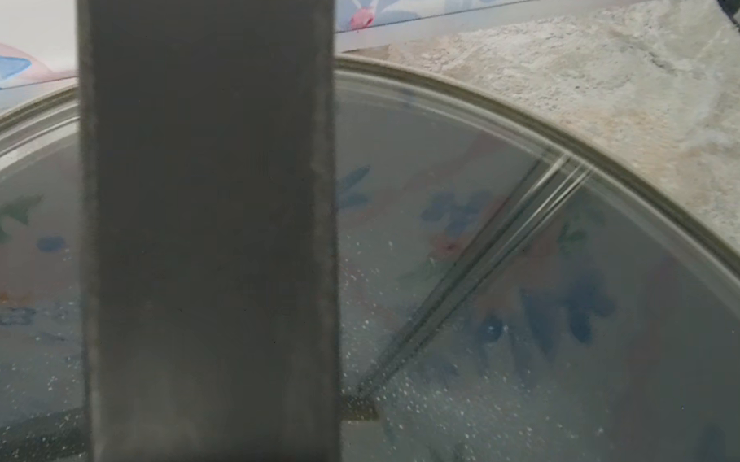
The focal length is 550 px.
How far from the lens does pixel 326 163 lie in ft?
0.27

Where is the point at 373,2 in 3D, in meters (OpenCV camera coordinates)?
(-0.001, -0.131, 0.340)

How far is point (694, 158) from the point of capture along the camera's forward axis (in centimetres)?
31.5

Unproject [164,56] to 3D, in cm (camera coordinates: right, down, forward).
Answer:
(-3.1, -2.5, 7.6)

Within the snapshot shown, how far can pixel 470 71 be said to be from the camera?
327 millimetres

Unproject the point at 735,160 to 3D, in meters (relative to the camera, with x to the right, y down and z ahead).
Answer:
(0.171, -0.034, 0.317)

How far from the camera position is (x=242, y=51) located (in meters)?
0.08

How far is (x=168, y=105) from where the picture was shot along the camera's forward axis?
76mm

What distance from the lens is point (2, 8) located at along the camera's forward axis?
261 millimetres

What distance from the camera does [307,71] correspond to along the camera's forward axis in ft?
0.27

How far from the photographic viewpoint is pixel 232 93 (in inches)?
3.11

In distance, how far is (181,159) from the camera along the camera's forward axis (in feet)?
0.25
